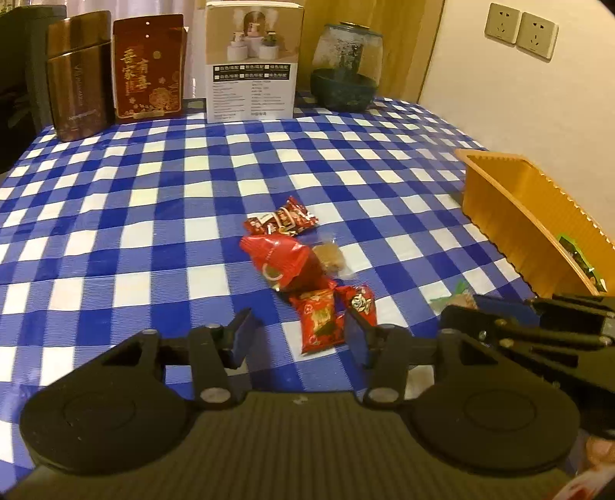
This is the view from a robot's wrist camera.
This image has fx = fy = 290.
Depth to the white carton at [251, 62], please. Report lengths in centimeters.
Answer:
33.9 cm
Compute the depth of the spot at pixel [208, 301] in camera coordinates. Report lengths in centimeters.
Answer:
17.9 cm
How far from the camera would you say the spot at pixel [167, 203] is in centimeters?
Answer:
24.3 cm
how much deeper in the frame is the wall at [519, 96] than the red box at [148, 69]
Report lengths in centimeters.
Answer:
6.6 cm
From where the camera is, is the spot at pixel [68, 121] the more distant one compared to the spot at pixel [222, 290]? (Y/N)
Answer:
Y
